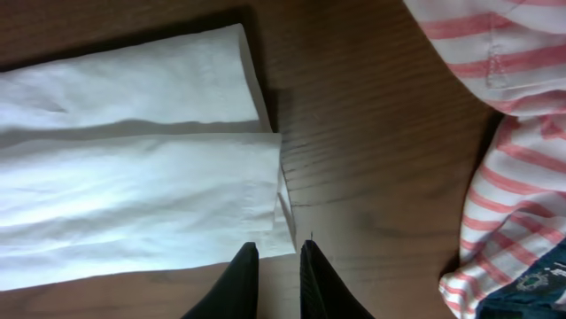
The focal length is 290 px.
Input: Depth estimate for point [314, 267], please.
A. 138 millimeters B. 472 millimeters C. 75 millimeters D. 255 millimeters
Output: C. 75 millimeters
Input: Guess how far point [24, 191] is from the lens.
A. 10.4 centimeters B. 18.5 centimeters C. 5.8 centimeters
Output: B. 18.5 centimeters
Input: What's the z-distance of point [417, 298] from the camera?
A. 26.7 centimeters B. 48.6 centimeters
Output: A. 26.7 centimeters
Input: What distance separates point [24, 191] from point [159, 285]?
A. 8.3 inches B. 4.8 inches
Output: B. 4.8 inches
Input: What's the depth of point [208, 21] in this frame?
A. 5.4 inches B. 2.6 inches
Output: A. 5.4 inches
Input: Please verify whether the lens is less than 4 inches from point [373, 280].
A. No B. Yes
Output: A. No
